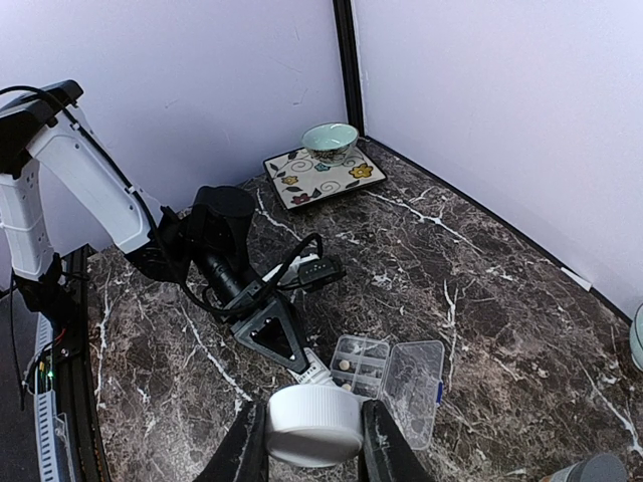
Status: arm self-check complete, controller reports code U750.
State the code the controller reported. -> The controller reported code U750.
how far away is the spot at pixel column 588, row 267 from the spot at pixel column 336, row 260
(Unit: cm) -> That's roughly 40.6 cm.
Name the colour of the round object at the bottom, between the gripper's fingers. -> White
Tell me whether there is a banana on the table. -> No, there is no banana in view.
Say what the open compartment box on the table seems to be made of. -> It seems to be made of clear plastic.
